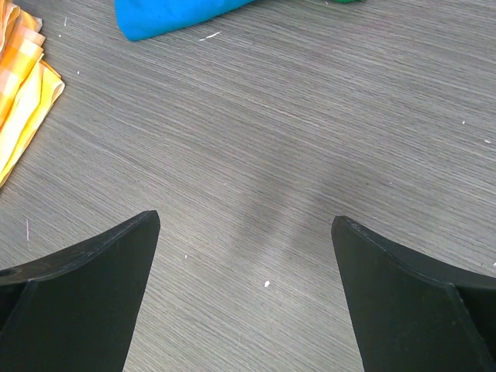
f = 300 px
The camera is separated from the orange-yellow checked cloth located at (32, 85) by 342 mm.
With respect to the fingers, the orange-yellow checked cloth is located on the left.
